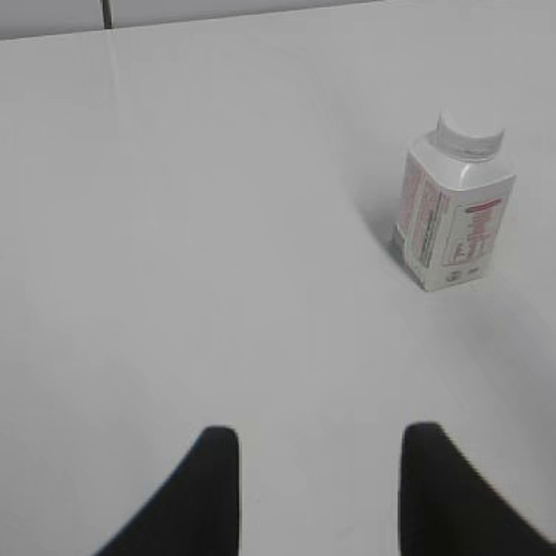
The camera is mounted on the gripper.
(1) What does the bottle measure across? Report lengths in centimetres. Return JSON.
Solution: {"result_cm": 6.1}
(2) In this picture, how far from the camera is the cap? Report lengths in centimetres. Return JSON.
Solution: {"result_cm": 38.3}
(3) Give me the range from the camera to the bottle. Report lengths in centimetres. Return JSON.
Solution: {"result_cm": 40.9}
